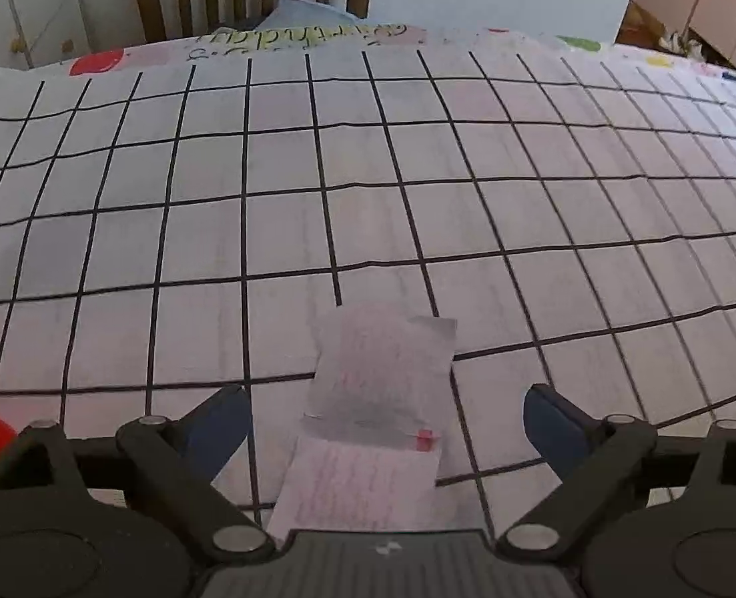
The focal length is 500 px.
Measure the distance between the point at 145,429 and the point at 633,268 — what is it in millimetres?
223

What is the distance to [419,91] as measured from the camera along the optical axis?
288 mm

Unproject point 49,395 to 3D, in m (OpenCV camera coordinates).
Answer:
(-0.128, 0.040, 0.170)

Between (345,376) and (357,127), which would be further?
(357,127)

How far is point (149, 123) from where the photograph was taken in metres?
0.259

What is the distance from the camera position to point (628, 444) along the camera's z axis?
8.5 cm

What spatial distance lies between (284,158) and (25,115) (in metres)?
0.194

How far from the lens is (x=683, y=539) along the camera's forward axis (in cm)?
5.0

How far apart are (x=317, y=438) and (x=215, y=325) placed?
0.203ft

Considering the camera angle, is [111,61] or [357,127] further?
[111,61]

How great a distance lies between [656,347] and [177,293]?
0.694 feet

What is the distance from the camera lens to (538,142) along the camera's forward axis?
0.270 meters

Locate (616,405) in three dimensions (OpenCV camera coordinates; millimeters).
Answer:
(100, 45, 182)

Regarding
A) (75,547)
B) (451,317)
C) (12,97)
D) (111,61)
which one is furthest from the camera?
(111,61)

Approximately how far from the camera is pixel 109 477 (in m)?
0.083

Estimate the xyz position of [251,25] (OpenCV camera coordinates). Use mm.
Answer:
(-206, -466, 752)

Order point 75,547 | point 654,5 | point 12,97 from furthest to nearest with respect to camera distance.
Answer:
point 654,5, point 12,97, point 75,547

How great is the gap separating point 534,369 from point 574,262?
6.4 centimetres

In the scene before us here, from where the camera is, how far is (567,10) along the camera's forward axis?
1.009 meters

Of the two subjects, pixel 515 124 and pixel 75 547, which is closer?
pixel 75 547

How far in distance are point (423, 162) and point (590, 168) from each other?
0.100m

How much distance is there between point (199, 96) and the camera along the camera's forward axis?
0.274 meters

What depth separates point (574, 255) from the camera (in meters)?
0.225
